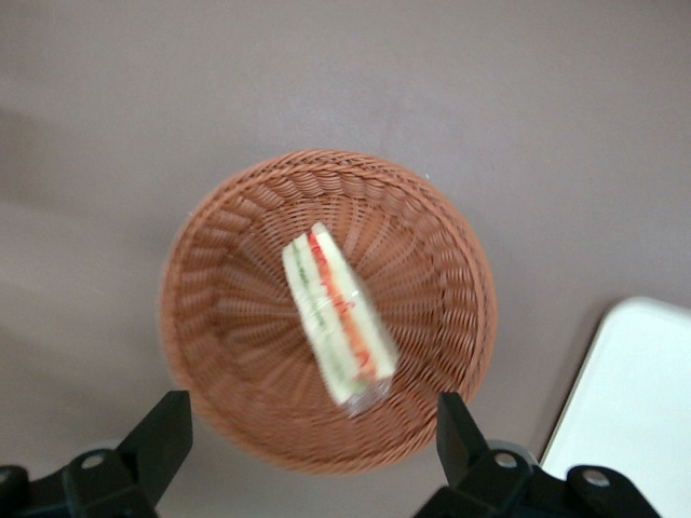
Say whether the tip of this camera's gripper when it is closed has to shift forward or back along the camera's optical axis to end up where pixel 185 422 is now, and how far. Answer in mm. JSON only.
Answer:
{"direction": "back", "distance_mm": 19}

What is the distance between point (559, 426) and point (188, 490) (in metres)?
0.402

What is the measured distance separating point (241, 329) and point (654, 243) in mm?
408

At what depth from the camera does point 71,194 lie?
399 mm

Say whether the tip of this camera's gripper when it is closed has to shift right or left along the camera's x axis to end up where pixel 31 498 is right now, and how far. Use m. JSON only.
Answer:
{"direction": "left", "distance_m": 0.062}

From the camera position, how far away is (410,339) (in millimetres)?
405

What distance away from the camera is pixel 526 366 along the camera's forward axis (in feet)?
1.390

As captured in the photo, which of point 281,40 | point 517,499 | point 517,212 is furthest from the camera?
point 517,212

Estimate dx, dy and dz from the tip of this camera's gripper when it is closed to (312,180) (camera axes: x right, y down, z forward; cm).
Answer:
(-1.8, -12.4, 19.4)

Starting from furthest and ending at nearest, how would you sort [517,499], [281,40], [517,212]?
1. [517,212]
2. [281,40]
3. [517,499]

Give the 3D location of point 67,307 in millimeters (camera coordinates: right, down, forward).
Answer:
(-283, 43, 419)

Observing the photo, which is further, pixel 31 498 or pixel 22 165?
pixel 22 165

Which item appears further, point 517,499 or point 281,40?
point 281,40

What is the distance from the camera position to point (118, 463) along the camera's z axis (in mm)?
106

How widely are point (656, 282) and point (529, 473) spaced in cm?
40.4

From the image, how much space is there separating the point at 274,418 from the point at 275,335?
0.266 feet

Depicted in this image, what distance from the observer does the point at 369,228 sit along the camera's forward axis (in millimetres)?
386

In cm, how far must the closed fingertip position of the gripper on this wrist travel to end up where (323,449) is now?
26.4

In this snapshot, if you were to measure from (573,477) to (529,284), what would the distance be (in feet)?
1.111

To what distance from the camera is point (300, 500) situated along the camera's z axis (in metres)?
0.454

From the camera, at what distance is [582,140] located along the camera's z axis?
0.385 metres

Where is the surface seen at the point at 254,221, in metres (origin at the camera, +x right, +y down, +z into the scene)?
(-0.087, -0.040, 0.388)

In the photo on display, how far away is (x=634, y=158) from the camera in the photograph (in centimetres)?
38.7

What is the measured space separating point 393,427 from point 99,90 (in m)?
0.417

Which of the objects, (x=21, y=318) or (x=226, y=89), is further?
(x=21, y=318)

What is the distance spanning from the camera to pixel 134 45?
0.375 metres

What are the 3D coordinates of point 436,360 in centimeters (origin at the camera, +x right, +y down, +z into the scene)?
(8.4, 9.2, 40.0)
